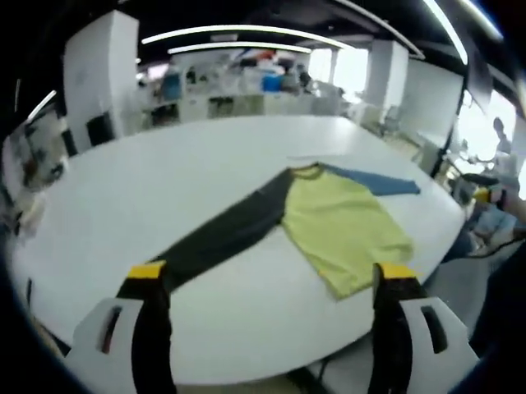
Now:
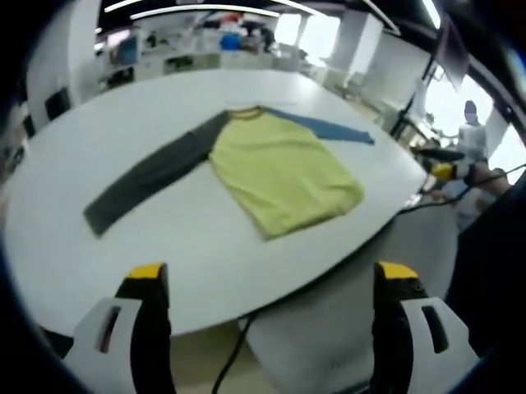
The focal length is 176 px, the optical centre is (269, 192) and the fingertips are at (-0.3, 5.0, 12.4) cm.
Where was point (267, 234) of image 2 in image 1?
[339, 295]
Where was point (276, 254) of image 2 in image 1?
[344, 311]
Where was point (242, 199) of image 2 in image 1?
[317, 264]
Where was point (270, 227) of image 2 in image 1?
[342, 289]
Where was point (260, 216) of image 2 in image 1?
[332, 280]
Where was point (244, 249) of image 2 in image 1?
[317, 308]
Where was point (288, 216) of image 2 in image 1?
[355, 278]
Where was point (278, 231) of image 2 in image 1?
[347, 291]
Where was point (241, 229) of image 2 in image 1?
[315, 291]
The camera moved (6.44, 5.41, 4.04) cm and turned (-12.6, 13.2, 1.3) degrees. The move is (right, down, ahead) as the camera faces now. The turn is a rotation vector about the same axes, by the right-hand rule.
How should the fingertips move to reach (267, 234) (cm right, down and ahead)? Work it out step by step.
Match in image 1: (339, 295)
Lens distortion: too large to triangulate
Depth ≈ 26.7 cm
Right of the camera ≈ -0.4 cm
Down from the camera ≈ 6.5 cm
Offset = (right, down, depth) − fingertips = (-0.4, 6.5, 26.7) − (-0.3, 5.0, 12.4) = (-0.1, 1.5, 14.3) cm
Between the fingers? no
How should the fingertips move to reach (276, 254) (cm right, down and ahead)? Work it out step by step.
Match in image 1: (344, 311)
Lens distortion: too large to triangulate
Depth ≈ 25.5 cm
Right of the camera ≈ 1.0 cm
Down from the camera ≈ 9.5 cm
Offset = (right, down, depth) − fingertips = (1.0, 9.5, 25.5) − (-0.3, 5.0, 12.4) = (1.3, 4.5, 13.1) cm
Between the fingers? no
